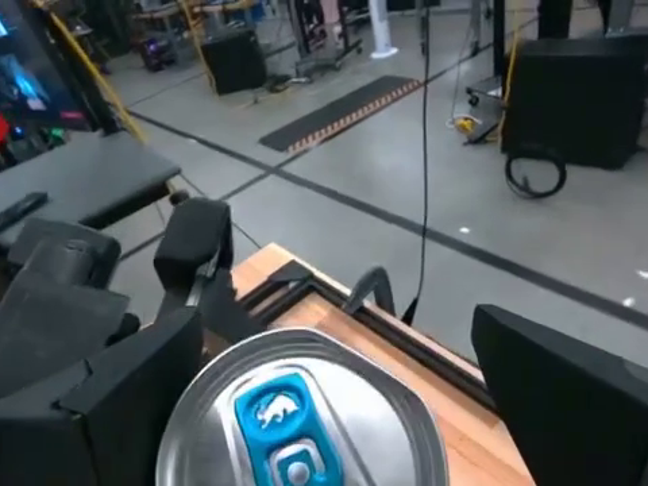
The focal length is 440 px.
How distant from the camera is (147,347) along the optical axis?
7.9 centimetres

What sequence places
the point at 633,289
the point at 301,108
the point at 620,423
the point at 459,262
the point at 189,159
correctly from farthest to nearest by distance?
the point at 301,108 → the point at 189,159 → the point at 459,262 → the point at 633,289 → the point at 620,423

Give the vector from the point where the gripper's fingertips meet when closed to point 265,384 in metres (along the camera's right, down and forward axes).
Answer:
(-0.016, 0.007, -0.028)

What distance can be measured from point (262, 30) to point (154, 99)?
1.715 m

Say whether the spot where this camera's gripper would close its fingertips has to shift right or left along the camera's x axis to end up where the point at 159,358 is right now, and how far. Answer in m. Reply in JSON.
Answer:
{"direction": "left", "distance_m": 0.035}

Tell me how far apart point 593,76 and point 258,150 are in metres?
2.392

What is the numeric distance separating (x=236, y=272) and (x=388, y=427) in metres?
0.793

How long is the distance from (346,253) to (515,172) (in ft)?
3.484

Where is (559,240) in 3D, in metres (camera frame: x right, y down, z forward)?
(1.038, -0.009, 1.976)

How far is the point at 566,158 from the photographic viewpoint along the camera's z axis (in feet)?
7.982

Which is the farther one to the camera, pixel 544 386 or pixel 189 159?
pixel 189 159

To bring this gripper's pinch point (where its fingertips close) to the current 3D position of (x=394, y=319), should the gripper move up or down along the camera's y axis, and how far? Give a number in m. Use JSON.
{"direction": "down", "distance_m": 0.095}

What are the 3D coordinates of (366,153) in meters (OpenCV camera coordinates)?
(0.301, -0.645, 3.170)

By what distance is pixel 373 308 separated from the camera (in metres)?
0.682

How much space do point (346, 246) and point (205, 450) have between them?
2.249 meters

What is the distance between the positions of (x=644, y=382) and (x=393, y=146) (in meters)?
3.216

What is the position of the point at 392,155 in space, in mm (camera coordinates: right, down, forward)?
(465, -599, 3042)

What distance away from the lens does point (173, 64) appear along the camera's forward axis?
6301mm

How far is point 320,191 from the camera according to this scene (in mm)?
2871

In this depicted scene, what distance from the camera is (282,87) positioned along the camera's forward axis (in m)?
5.028

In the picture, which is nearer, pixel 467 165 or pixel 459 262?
pixel 459 262

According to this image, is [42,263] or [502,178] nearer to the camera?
[42,263]

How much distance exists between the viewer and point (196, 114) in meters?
4.984

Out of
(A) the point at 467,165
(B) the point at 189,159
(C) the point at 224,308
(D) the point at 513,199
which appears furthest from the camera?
(B) the point at 189,159

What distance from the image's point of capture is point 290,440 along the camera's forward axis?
76 mm

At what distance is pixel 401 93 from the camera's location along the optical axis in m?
3.972

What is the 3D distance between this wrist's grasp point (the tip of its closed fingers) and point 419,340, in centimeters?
53.2
